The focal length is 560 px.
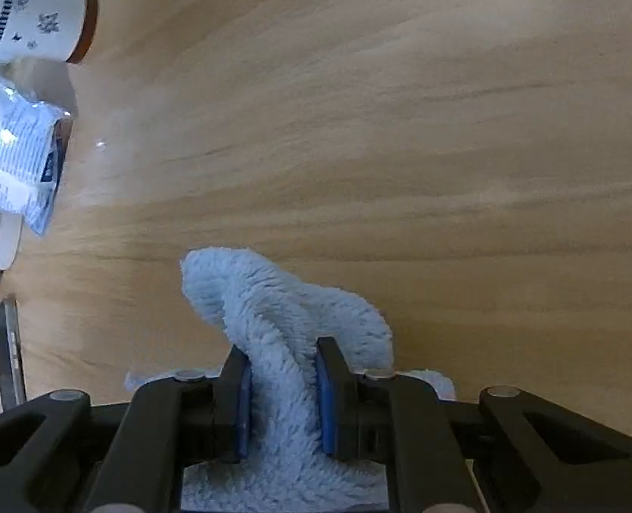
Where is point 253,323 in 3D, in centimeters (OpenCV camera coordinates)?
(-1.4, 1.5, 12.8)

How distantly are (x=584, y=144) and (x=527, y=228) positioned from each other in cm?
3.3

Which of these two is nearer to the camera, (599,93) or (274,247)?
(599,93)

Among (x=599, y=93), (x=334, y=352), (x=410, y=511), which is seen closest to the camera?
(x=410, y=511)

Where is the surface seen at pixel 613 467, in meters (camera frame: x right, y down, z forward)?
(0.040, 0.028, 0.064)

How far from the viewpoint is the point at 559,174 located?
0.17m

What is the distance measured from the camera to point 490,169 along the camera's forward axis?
184 mm

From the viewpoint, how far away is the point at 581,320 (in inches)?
6.36

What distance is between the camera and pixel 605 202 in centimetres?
15.6

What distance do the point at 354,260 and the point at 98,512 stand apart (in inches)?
6.98

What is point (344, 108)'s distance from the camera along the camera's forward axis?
230 millimetres

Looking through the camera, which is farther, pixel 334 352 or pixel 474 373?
pixel 474 373

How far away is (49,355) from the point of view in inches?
18.82

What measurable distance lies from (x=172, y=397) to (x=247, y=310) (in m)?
0.05

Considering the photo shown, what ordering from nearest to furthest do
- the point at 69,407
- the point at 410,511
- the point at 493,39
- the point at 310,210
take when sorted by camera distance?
1. the point at 410,511
2. the point at 69,407
3. the point at 493,39
4. the point at 310,210

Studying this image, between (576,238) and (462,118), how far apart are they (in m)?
0.06

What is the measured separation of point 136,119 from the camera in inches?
14.06

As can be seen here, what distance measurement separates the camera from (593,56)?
0.16 m

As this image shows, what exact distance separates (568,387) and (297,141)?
15.5 centimetres

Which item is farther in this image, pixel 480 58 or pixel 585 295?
pixel 480 58

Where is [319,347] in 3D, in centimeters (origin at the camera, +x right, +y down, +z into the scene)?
(0.1, 2.0, 12.3)

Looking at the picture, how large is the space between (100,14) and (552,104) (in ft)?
1.26

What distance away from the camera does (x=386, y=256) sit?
215mm
